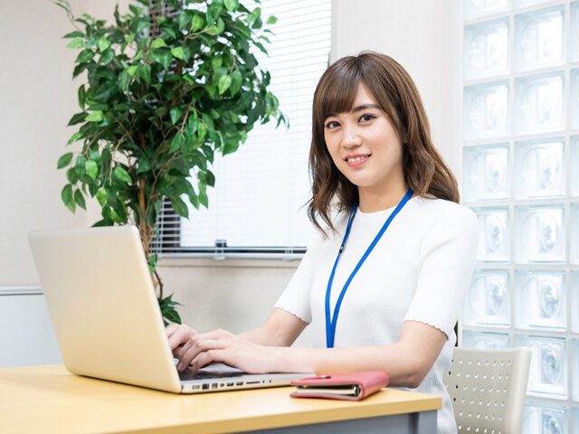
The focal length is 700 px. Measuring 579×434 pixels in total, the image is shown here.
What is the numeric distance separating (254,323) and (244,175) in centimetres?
74

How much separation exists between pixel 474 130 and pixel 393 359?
146cm

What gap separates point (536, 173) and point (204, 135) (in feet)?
4.11

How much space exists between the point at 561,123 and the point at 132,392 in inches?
70.2

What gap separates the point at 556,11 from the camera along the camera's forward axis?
2.38 metres

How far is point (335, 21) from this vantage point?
2967 millimetres

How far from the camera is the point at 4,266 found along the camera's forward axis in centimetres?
373

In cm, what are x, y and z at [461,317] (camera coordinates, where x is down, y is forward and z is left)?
(37, 258, -63)

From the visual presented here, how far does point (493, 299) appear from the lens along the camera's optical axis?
2.52m

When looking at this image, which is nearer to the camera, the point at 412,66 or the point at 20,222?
the point at 412,66

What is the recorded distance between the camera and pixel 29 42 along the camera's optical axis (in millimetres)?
3881

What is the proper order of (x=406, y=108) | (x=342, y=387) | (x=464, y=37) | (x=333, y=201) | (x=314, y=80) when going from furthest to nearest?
1. (x=314, y=80)
2. (x=464, y=37)
3. (x=333, y=201)
4. (x=406, y=108)
5. (x=342, y=387)

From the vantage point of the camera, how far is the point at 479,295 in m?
2.56

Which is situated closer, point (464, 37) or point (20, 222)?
point (464, 37)

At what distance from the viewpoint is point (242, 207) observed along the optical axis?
3.49 meters

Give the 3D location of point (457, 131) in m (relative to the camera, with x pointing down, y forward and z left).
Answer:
(-0.32, 2.59, -0.62)

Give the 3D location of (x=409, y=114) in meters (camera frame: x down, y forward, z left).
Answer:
(-0.25, 1.72, -0.29)

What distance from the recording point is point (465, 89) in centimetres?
263

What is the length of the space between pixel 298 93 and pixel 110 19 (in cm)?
142

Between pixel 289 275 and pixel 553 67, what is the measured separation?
56.6 inches

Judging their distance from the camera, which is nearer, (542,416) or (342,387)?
(342,387)

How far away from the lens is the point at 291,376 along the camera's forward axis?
124cm

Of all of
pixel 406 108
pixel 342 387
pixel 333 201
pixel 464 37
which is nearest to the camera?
pixel 342 387
